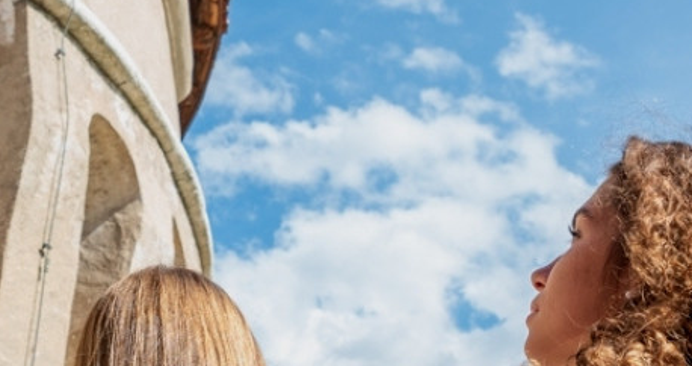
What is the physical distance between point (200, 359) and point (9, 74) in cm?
438

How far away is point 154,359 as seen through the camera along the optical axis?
6.08 ft

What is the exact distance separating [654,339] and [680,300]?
0.09 metres

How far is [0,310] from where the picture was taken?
5428 millimetres

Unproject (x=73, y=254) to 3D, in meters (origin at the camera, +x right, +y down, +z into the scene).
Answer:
(-1.25, 0.33, 6.00)

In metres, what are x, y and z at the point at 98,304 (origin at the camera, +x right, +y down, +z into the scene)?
(-0.37, 0.18, 1.96)

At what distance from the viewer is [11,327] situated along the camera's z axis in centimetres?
548

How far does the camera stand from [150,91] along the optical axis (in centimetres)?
735

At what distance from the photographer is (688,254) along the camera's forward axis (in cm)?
175

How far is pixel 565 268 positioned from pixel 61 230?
429cm

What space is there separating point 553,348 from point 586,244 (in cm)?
16

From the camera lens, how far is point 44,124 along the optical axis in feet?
19.3

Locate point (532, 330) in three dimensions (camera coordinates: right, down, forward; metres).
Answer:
(0.27, 0.21, 1.93)

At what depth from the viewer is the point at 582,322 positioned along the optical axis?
1869 mm

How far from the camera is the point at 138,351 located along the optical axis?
186 cm

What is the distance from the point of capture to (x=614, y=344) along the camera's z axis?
170 centimetres
